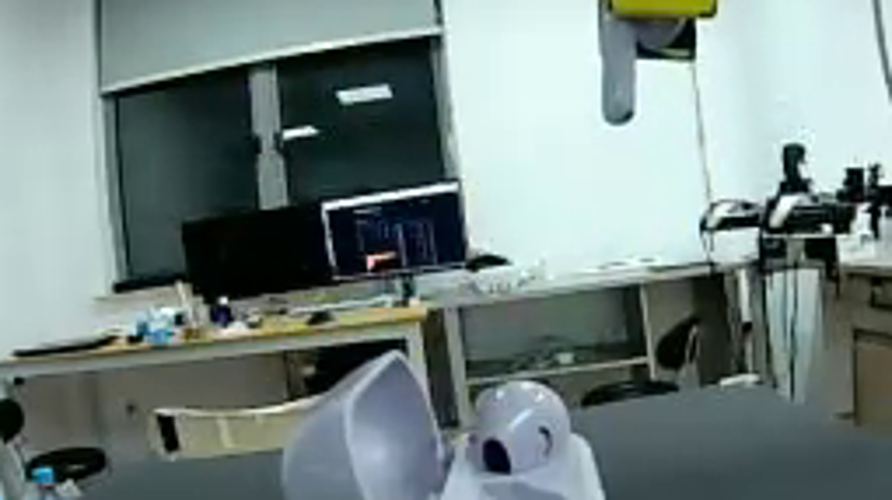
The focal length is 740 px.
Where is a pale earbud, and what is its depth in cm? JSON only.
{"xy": [522, 424], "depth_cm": 10.6}
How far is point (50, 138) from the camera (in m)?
2.831
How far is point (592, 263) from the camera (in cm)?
295.3
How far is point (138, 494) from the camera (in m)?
0.579
